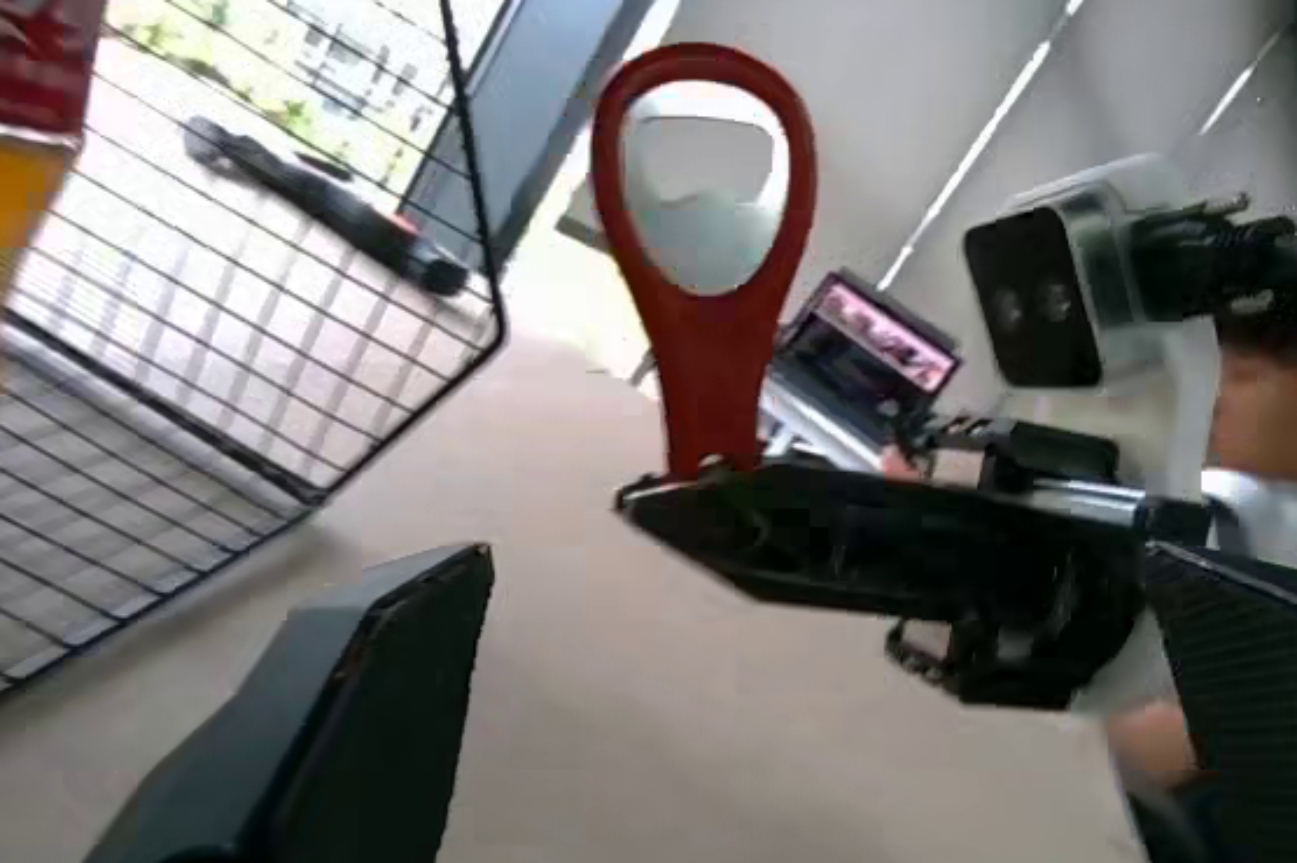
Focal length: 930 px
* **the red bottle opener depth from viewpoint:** 16.8 centimetres
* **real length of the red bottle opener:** 7.4 centimetres
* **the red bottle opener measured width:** 3.3 centimetres
